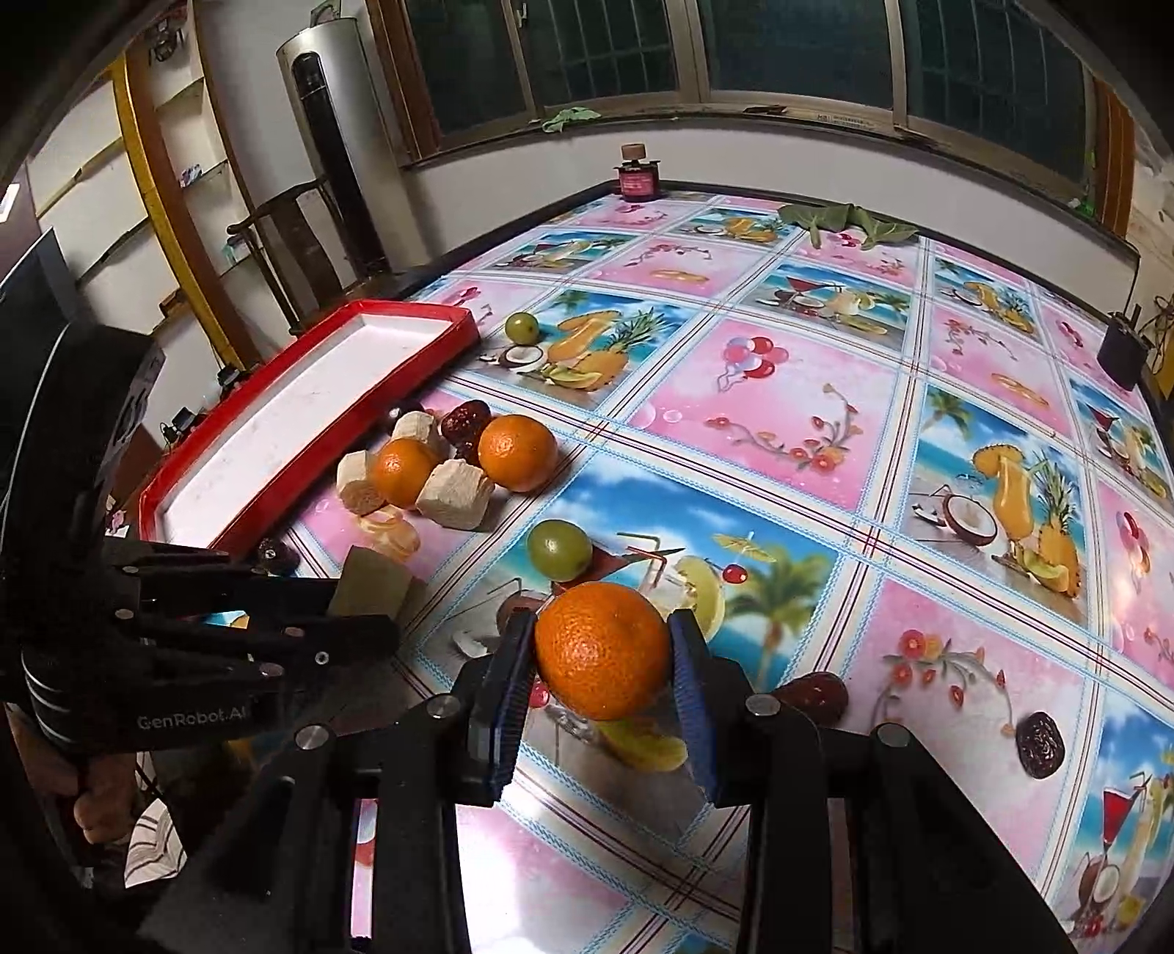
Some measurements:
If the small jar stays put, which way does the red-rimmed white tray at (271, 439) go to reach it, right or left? right
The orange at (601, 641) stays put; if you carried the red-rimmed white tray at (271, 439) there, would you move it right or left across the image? right
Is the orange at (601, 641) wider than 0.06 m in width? no
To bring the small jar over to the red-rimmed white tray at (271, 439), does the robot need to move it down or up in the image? down
